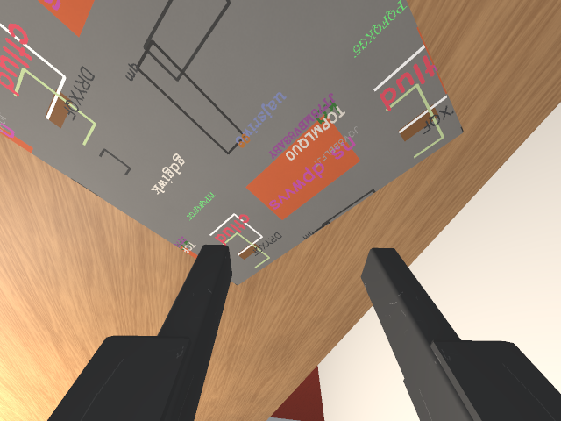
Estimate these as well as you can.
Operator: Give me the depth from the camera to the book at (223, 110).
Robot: Around 90 mm.
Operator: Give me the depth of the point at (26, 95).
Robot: Around 88 mm.
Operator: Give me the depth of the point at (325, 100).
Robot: Around 88 mm.
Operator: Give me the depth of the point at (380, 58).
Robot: Around 80 mm.
